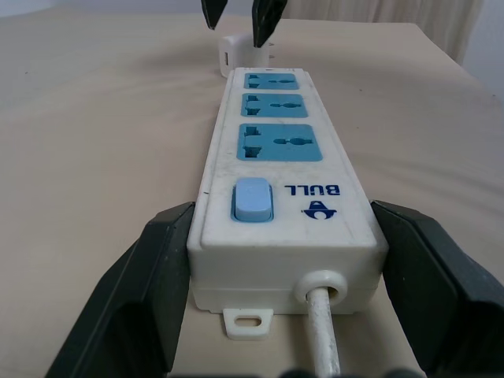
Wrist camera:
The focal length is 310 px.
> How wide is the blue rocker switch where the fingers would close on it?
1.2 cm
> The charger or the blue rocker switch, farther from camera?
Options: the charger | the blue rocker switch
the charger
